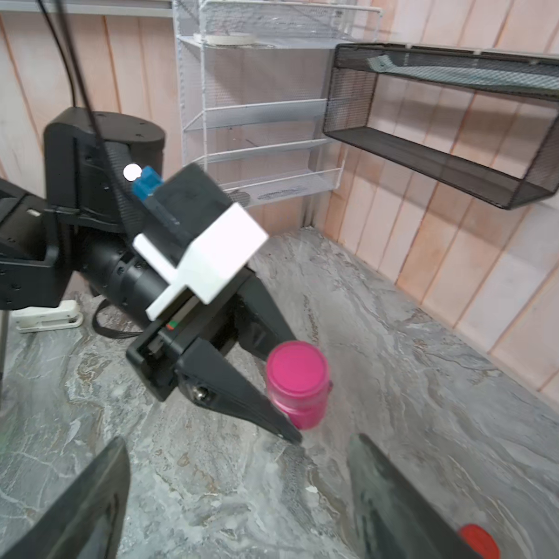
- the red cap located at (481, 539) left/right of gripper: right
- remaining end effector advance to the red cap located at (481, 539): 10.4 cm
